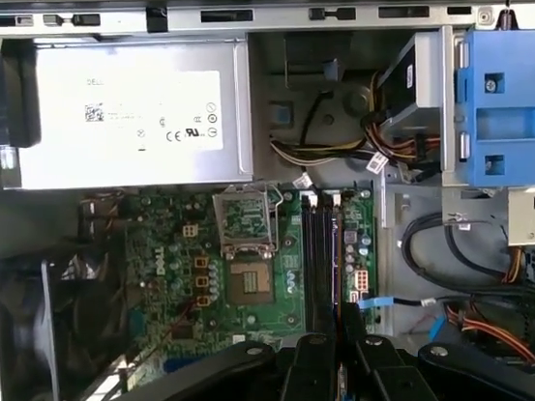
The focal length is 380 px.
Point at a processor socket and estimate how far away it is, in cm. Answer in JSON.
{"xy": [251, 281], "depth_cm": 35.9}
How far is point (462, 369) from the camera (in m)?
0.10
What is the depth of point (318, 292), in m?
0.36
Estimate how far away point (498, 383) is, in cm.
9.2
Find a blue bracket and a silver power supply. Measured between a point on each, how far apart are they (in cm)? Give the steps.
Blue bracket: at (499, 104), depth: about 20.0 cm
Silver power supply: at (127, 114), depth: about 20.8 cm
Offset in the image plane: about 20.0 cm
Depth offset = 20.8 - 20.0 = 0.8 cm
Distance = sqrt(offset in the image plane^2 + depth offset^2) = sqrt(20.0^2 + 0.8^2) = 20.0 cm
